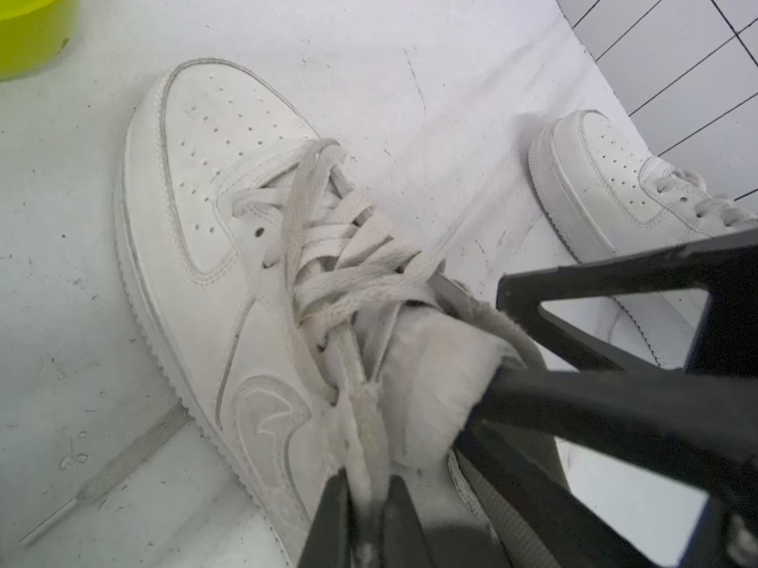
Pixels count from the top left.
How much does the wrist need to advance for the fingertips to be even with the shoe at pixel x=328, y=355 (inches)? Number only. 0.8
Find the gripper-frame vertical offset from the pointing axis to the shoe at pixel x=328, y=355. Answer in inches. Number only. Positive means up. 0.8
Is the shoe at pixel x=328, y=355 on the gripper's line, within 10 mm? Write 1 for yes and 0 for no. 0
